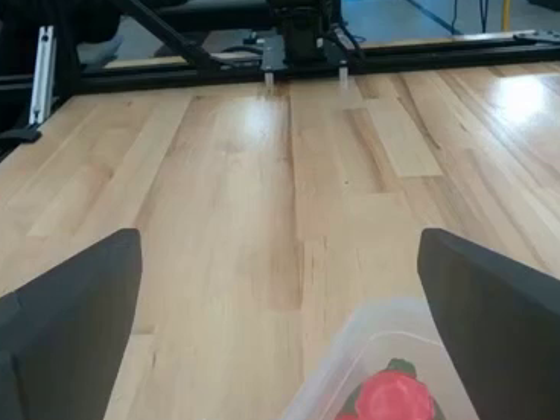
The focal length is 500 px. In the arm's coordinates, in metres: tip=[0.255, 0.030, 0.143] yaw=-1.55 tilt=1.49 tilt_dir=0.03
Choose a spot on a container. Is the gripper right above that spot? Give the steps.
Container: pixel (369, 355)
Spot straight below the gripper: below the image
Offset right in the image ≈ 0.034 m
Offset up in the image ≈ 0.075 m
Image right, in the arm's axes = (cos(yaw), sin(yaw)) = (cos(-1.55), sin(-1.55)) = (0.021, -1.000)
Image up, in the arm's axes = (-sin(yaw), cos(yaw)) = (1.000, 0.021)
Move = offset right · image right + offset up · image up = 0.034 · (0.021, -1.000) + 0.075 · (1.000, 0.021) = (0.076, -0.032) m
Goal = tip + move = (0.255, 0.030) + (0.076, -0.032) = (0.331, -0.002) m
Length of the move = √(0.076² + (-0.032)²) = 0.082 m
Lined up (within 0.02 m)? 0.082 ≥ 0.02, so no
